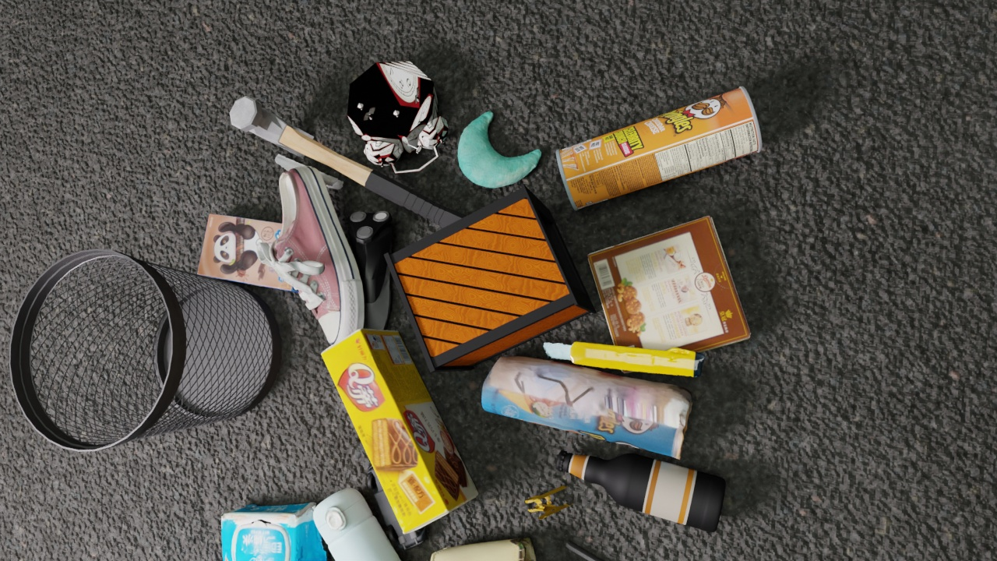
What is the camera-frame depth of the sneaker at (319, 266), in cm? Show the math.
Opposite edges: (281, 173), (344, 339)
True size parallel to the image plane ~ 22.1 cm
Apparent size = sqrt((344 - 281)**2 + (339 - 173)**2) = 178 px
Focal length ~ 710 px
Distance from the camera = focal length * true size / apparent size = 710 * 22.1 / 178 = 88.2 cm
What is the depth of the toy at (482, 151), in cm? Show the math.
Opposite edges: (464, 128), (525, 176)
True size parallel to the image plane ~ 9.8 cm
Apparent size = sqrt((525 - 464)**2 + (176 - 128)**2) = 78 px
Distance from the camera = focal length * true size / apparent size = 710 * 9.8 / 78 = 89.2 cm
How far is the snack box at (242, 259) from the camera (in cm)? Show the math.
Opposite edges: (197, 271), (292, 287)
True size parallel to the image plane ~ 13.1 cm
Apparent size = sqrt((292 - 197)**2 + (287 - 271)**2) = 96 px
Distance from the camera = focal length * true size / apparent size = 710 * 13.1 / 96 = 96.9 cm
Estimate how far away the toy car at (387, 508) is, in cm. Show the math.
Opposite edges: (367, 473), (425, 539)
True size parallel to the image plane ~ 10.8 cm
Apparent size = sqrt((425 - 367)**2 + (539 - 473)**2) = 88 px
Distance from the camera = focal length * true size / apparent size = 710 * 10.8 / 88 = 87.1 cm
